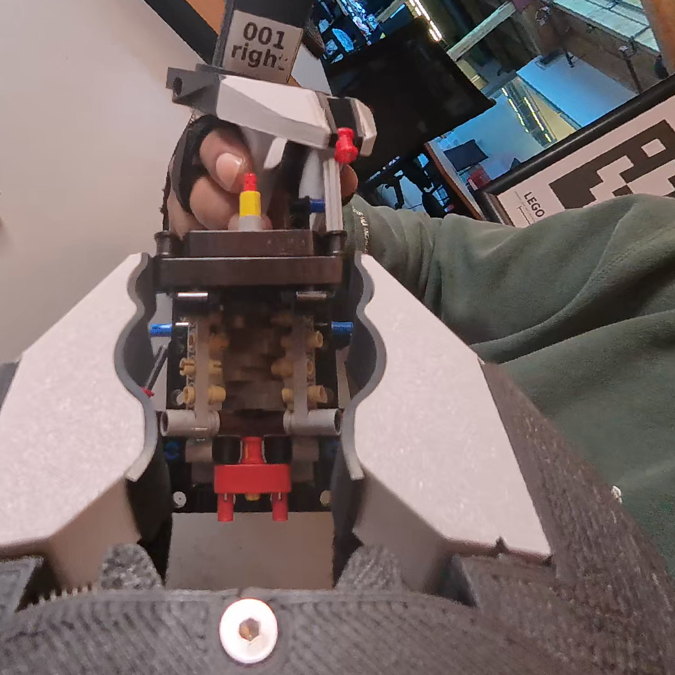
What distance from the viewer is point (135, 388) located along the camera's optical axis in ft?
0.267

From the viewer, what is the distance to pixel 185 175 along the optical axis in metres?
0.204

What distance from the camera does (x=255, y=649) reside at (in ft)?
0.179

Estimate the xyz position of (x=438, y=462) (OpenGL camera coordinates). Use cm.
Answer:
(1.4, -1.8, -7.8)

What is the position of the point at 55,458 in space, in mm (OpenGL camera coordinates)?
(-43, -18, -68)

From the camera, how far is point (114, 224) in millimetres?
267

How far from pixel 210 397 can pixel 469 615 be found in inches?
3.58

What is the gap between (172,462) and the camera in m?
0.137

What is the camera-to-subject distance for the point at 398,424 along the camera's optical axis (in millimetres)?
84

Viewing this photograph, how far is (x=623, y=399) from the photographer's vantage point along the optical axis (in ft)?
1.083

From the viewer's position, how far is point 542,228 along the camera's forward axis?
43.3cm

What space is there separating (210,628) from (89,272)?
22.6cm

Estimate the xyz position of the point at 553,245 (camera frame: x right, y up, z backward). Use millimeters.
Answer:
(165, 77, -417)

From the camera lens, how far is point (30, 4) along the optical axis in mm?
304
